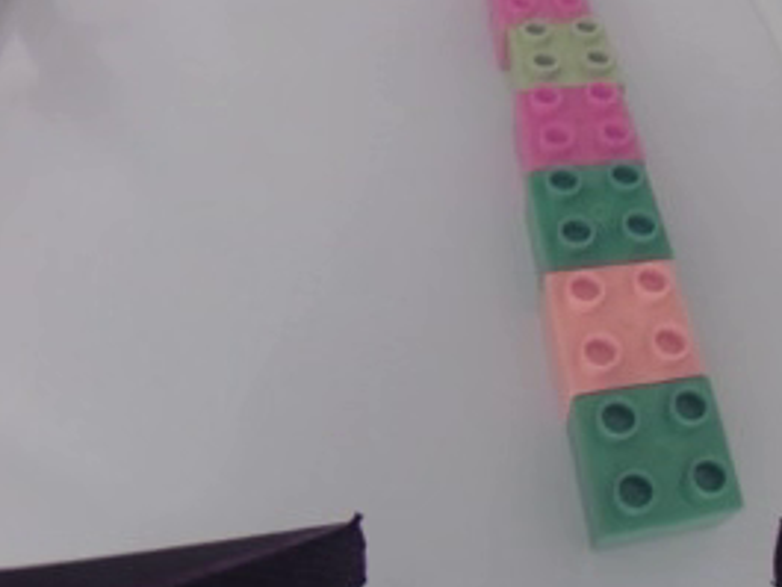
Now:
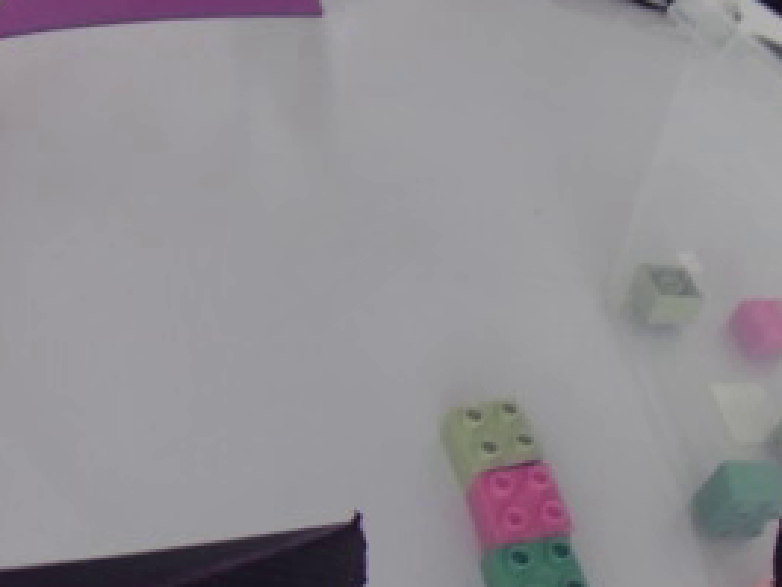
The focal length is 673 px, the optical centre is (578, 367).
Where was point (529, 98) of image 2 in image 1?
out of view
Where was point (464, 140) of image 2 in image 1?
out of view
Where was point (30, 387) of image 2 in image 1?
[73, 68]
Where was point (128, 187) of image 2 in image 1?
out of view
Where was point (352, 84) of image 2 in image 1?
out of view
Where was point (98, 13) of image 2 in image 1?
out of view
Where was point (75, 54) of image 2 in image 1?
out of view
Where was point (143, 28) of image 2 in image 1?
out of view
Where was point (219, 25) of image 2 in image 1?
out of view
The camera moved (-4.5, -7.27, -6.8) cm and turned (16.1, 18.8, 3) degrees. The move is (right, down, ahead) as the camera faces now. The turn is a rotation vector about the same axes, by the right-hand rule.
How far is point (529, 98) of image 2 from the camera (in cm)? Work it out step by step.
In image 1: out of view, so can't triangulate
Depth by eye ~ 53.7 cm
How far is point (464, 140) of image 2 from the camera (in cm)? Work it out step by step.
In image 1: out of view, so can't triangulate
Depth by eye ~ 45.6 cm
